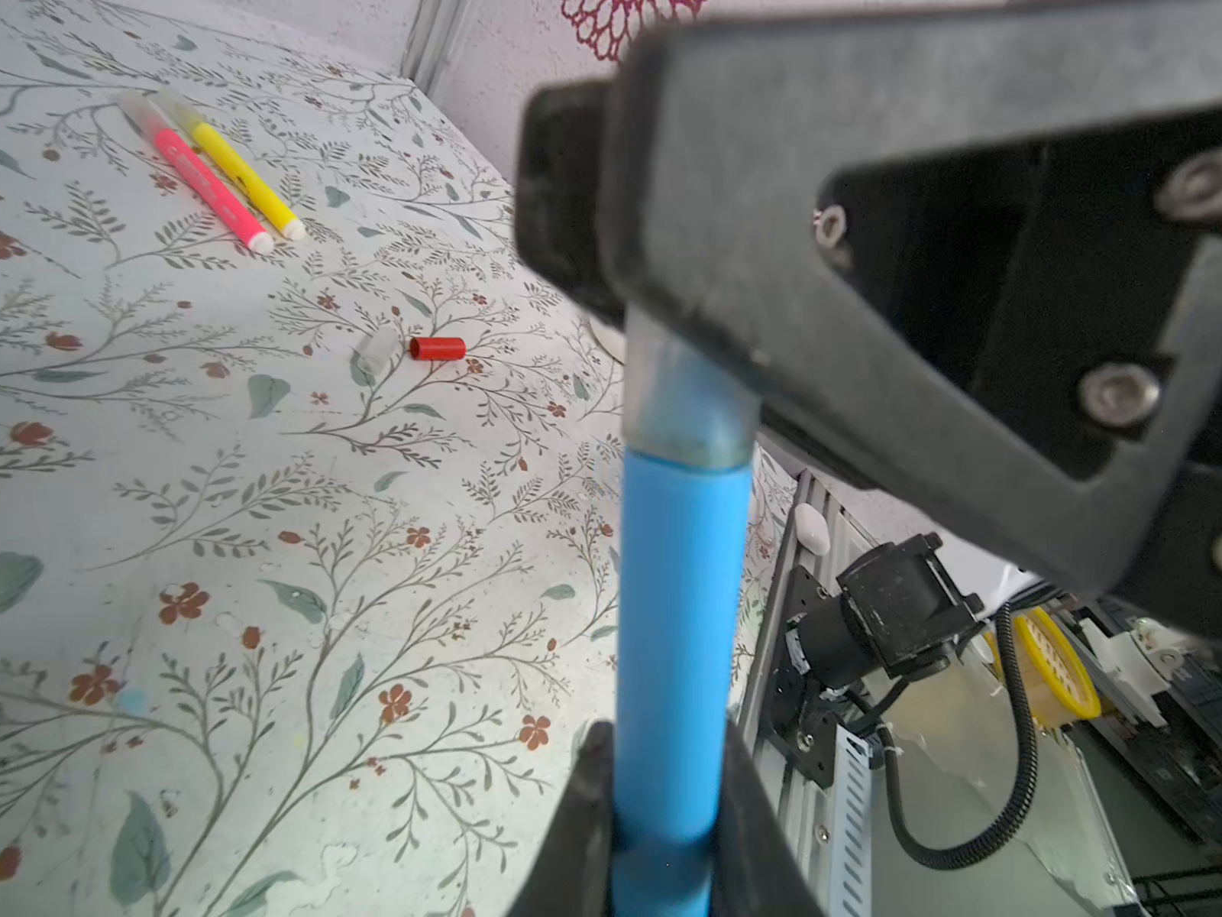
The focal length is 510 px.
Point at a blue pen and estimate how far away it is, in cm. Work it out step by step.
Pixel: (680, 620)
Edge pixels: (619, 614), (737, 618)
Size in the image = sqrt((737 - 619)^2 + (618 - 614)^2) = 118 px
True size: about 1.4 cm
Depth = focal length * true size / size in the image = 510 * 1.4 / 118 = 6.1 cm
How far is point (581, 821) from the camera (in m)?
0.062
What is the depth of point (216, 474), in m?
0.257
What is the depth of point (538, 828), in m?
0.256
